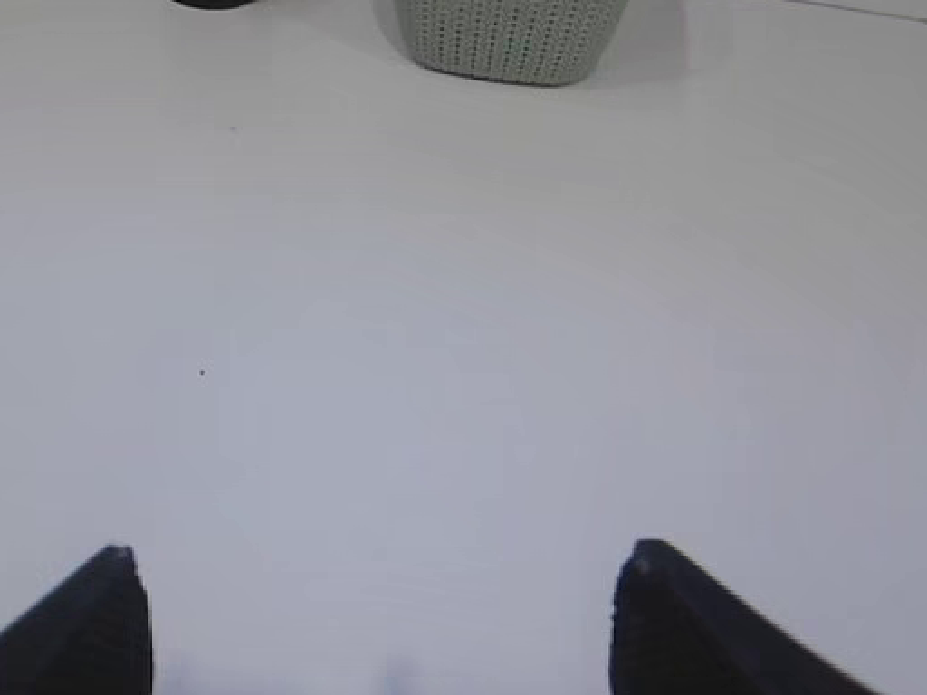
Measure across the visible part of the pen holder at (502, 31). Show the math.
Physical span ≈ 12.7 cm
Edge pixels: (402, 33), (612, 33)
Apparent span = 612 − 402 = 210 px
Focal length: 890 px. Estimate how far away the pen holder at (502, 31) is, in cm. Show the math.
Depth = focal length × physical span / apparent span = 890 × 12.7 / 210 = 53.8 cm
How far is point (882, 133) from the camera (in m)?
0.547
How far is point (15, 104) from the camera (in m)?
0.517
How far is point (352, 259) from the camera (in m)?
0.456
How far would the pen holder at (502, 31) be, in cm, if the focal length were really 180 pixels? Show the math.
Depth = focal length × physical span / apparent span = 180 × 12.7 / 210 = 10.9 cm
